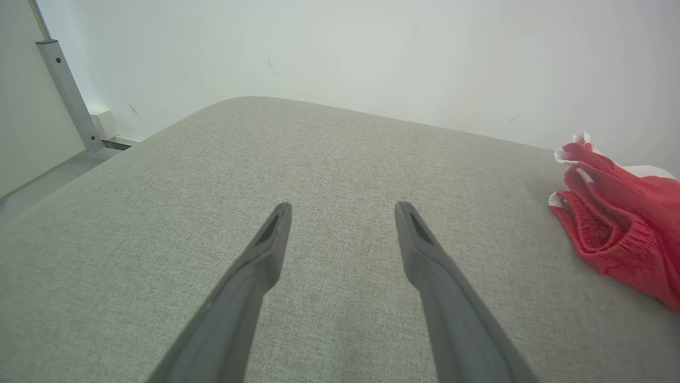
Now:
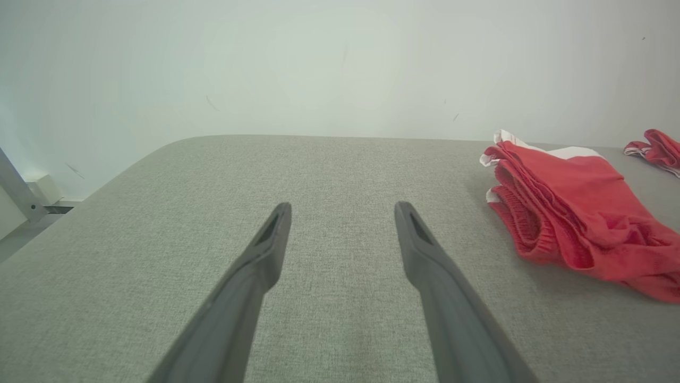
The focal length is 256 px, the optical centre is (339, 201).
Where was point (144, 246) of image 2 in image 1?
[209, 183]
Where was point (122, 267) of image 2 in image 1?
[189, 198]
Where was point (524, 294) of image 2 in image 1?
[579, 299]
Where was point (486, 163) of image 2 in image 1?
[557, 164]
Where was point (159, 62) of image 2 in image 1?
[230, 18]
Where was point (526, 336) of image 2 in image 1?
[577, 338]
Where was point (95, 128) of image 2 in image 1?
[159, 74]
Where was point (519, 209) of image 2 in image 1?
[585, 217]
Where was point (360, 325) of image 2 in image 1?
[413, 293]
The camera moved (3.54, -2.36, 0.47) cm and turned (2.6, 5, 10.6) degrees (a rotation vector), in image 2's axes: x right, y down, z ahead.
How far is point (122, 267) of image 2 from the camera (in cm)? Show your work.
In image 1: (189, 198)
Lens distortion: too large to triangulate
Depth: about 22.3 cm
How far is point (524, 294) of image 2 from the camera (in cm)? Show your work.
In image 1: (579, 299)
Lens distortion: too large to triangulate
Depth: about 20.3 cm
